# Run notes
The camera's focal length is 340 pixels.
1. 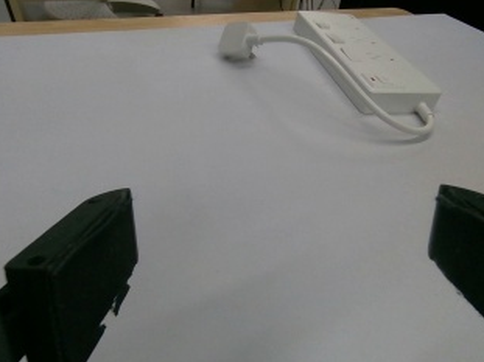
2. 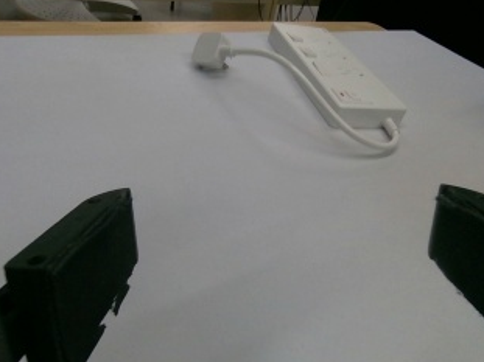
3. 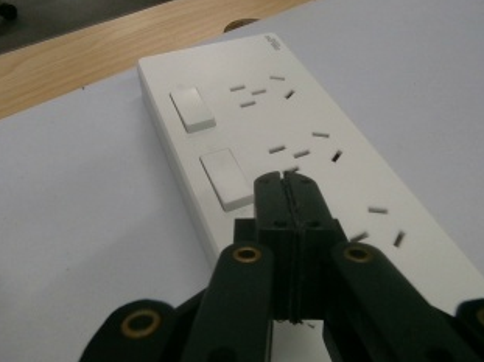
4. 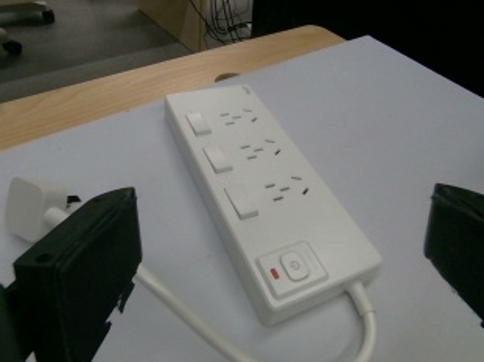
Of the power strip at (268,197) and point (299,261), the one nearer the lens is point (299,261).
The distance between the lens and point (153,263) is 0.224 metres.
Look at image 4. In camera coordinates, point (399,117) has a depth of 0.380 metres.
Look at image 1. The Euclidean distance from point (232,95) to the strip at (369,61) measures 0.159 metres.
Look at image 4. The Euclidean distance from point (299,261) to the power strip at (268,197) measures 0.053 metres.
